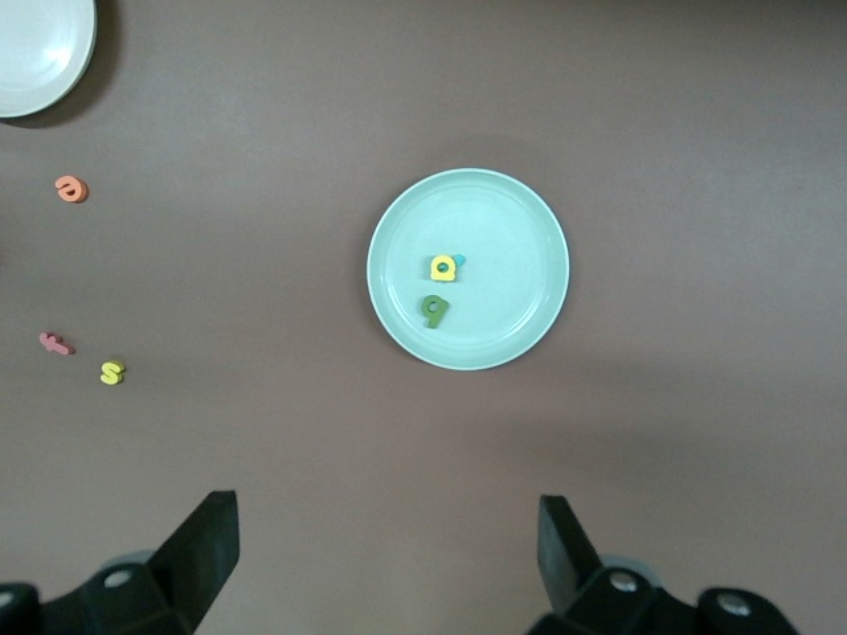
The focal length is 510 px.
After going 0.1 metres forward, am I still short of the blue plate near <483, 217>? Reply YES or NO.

YES

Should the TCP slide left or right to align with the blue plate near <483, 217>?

right

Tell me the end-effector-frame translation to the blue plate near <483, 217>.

0.071 metres right, 0.120 metres up, 0.363 metres forward

